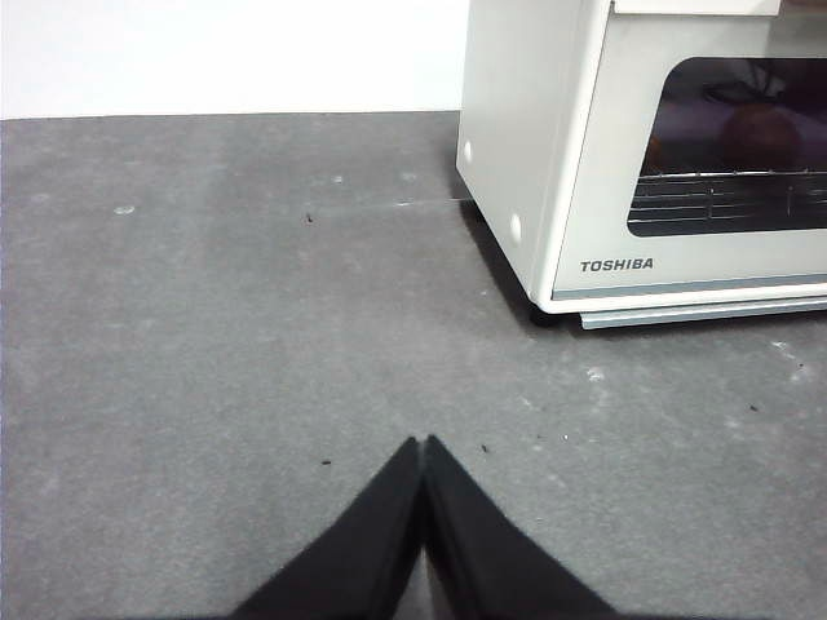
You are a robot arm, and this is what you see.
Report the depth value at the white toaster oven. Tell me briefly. Approximately 278mm.
